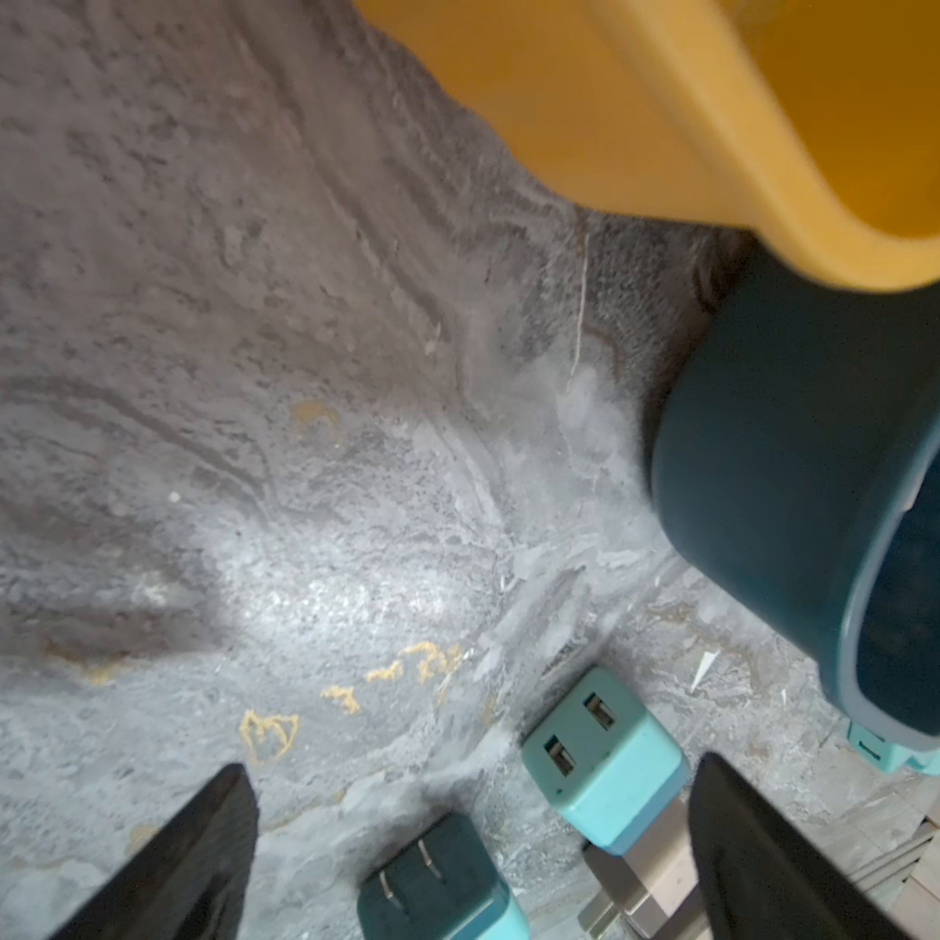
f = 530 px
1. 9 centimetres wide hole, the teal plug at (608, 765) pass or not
Yes
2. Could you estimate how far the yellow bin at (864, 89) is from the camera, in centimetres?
About 9.5 centimetres
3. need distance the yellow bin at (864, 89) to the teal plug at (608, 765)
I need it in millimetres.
About 160 millimetres
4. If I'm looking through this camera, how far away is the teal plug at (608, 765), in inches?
About 6.1 inches
